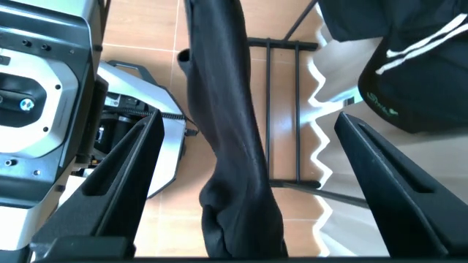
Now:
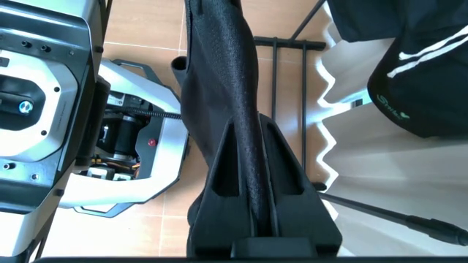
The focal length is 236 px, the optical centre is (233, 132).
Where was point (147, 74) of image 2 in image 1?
[142, 74]
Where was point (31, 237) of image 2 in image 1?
[34, 231]
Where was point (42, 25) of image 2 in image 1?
[43, 24]
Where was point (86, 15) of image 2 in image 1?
[86, 15]
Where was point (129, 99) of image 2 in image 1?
[124, 100]
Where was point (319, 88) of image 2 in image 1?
[311, 88]
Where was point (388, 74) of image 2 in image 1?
[377, 71]
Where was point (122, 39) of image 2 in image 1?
[116, 41]
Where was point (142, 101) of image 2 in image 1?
[138, 101]
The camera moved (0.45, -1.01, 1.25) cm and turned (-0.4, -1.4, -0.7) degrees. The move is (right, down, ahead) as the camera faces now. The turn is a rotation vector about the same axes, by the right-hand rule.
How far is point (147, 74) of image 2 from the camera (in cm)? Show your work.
In image 1: (142, 74)
Lens distortion: small
With the camera's turn undone = (142, 74) rotated by (0.4, 1.4, 0.7) degrees = (149, 72)
Shift in x = 149 - 147 = 2 px, too small to triangulate
Depth by eye ≈ 88.2 cm
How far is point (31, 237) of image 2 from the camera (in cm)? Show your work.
In image 1: (34, 231)
Lens distortion: too large to triangulate
Depth by eye ≈ 27.2 cm
